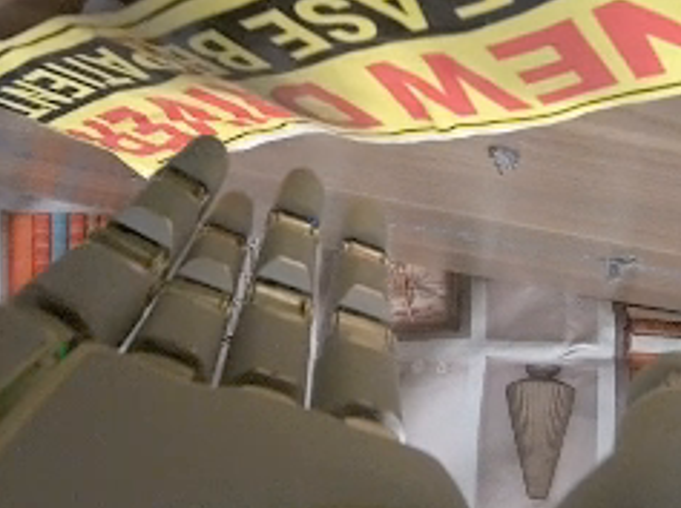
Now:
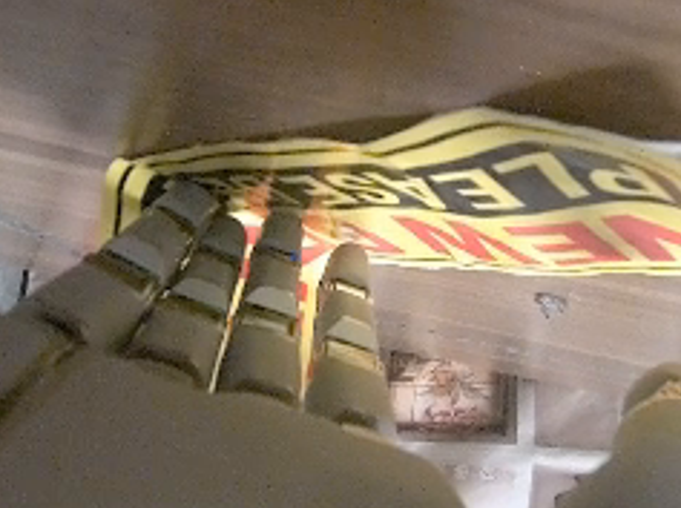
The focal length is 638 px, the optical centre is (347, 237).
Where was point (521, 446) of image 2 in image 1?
[474, 340]
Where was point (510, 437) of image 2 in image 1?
[463, 332]
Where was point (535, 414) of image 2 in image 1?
[488, 311]
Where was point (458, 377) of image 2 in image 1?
[413, 279]
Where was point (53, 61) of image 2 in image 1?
out of view
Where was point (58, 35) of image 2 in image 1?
out of view
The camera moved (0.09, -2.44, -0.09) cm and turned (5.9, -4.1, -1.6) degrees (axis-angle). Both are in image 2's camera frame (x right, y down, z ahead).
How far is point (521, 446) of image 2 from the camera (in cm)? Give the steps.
In image 1: (474, 340)
Lens distortion: small, but non-square pixels can throw off triangulation
Depth by eye ≈ 68.3 cm
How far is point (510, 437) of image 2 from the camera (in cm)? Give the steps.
In image 1: (463, 332)
Lens distortion: small, but non-square pixels can throw off triangulation
Depth by eye ≈ 68.6 cm
